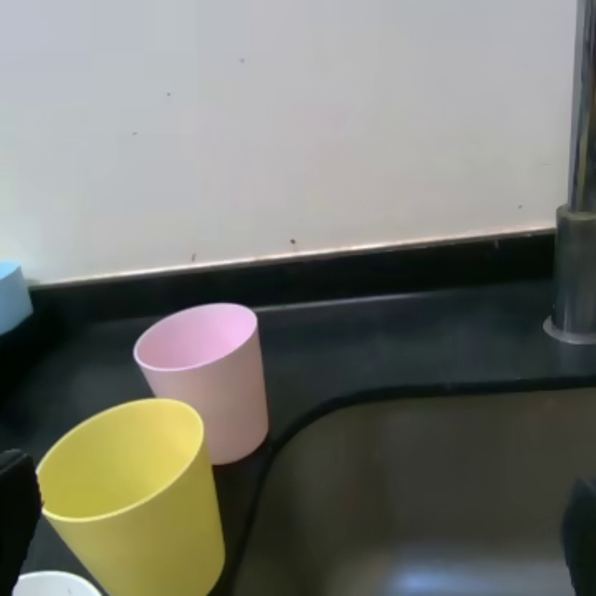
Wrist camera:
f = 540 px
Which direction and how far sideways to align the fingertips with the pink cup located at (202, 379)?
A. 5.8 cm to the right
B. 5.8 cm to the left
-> B
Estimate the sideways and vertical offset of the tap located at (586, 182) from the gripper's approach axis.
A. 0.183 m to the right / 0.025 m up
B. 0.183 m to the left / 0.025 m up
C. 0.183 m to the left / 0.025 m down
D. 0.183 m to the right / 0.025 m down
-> D
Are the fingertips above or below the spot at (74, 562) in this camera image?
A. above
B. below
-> A
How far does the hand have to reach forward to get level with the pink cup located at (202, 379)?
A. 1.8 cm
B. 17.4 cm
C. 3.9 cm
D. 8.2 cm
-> B
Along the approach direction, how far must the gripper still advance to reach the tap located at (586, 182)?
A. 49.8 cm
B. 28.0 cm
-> B
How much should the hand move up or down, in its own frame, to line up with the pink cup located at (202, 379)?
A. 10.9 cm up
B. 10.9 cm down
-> B
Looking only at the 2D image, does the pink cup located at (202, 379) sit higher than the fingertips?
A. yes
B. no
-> A
